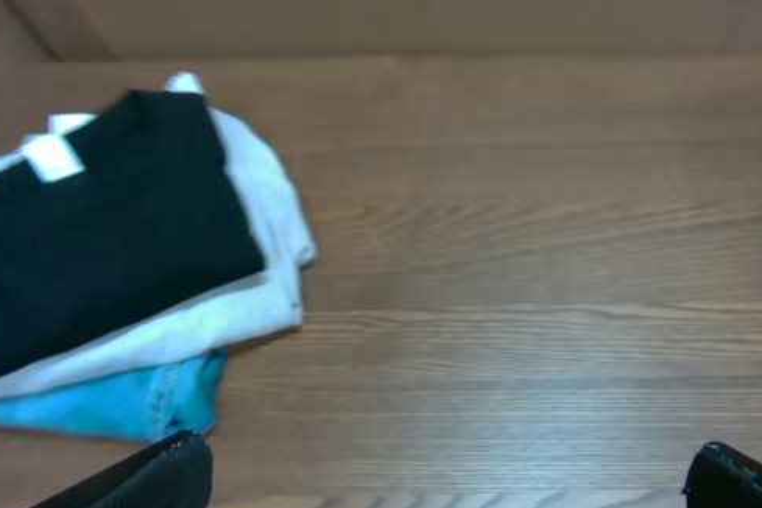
<question>how far forward along the gripper's pointing direction is the black garment at pixel 89,248 relative to the finger tips</question>
<answer>Around 27.7 cm</answer>
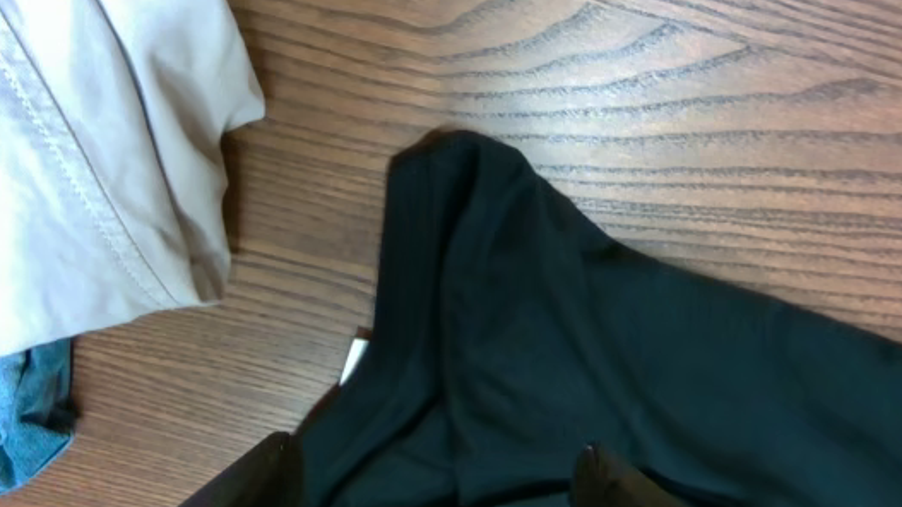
<question>how far forward along the gripper's pointing direction is the black garment at pixel 555,345 relative to the finger tips</question>
<answer>Around 13.2 cm</answer>
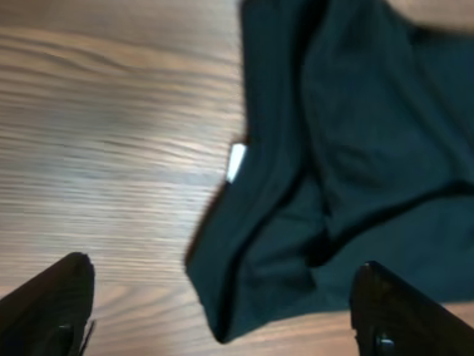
<question>how far forward along the gripper's pointing direction is the black garment at pixel 434,163 relative to the finger tips</question>
<answer>Around 14.6 cm</answer>
